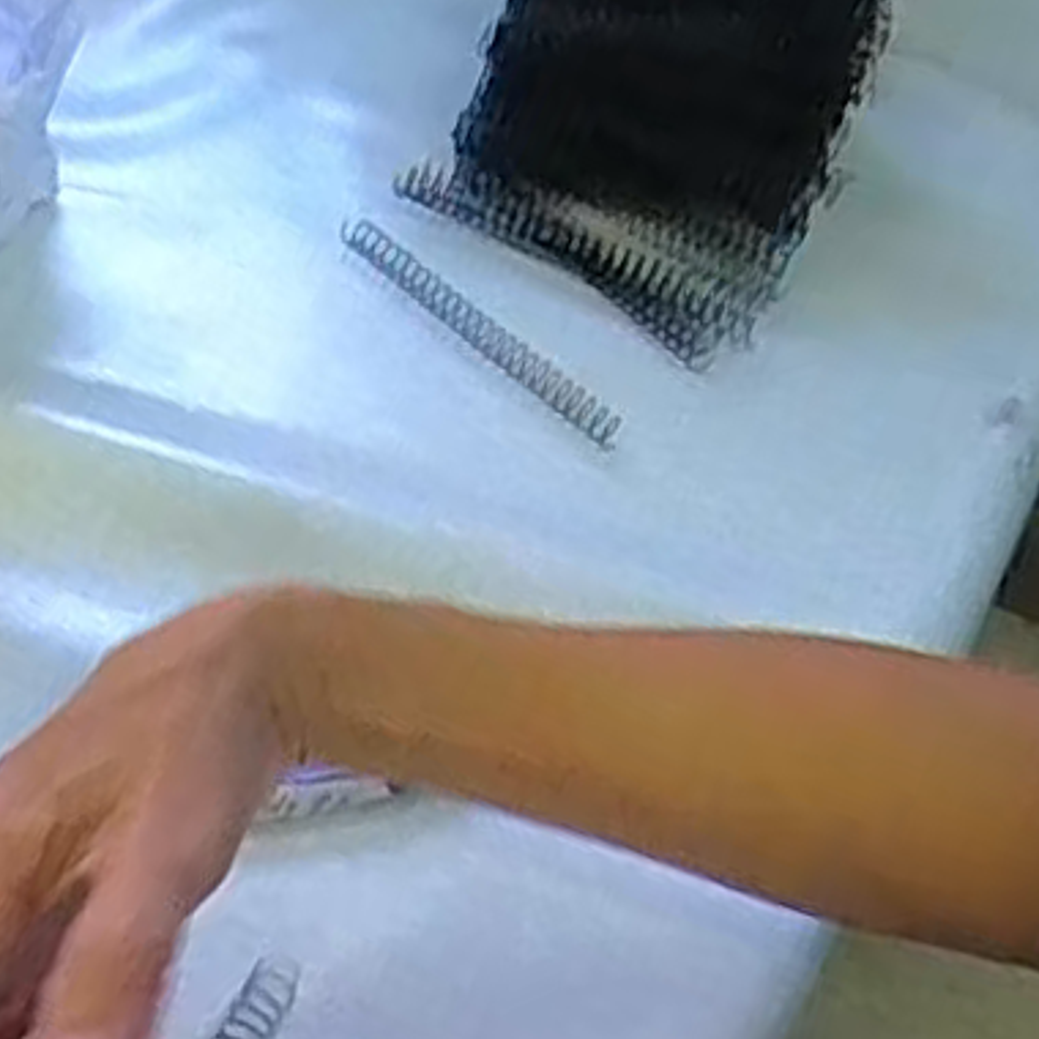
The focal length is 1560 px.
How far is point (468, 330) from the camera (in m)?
0.60
